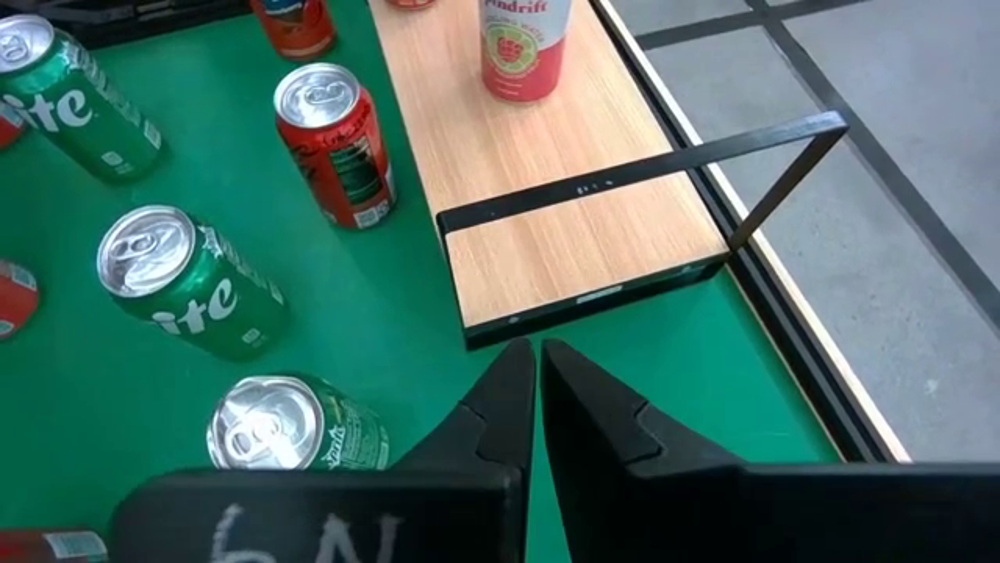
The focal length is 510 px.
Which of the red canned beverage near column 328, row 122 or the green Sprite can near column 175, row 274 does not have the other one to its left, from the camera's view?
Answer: the green Sprite can
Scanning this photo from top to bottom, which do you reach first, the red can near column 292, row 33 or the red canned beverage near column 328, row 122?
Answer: the red can
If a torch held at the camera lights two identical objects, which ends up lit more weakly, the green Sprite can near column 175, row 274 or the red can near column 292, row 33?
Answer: the red can
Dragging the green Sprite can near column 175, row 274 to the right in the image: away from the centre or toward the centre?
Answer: toward the centre
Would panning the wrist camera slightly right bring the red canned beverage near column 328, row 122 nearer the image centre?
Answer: no
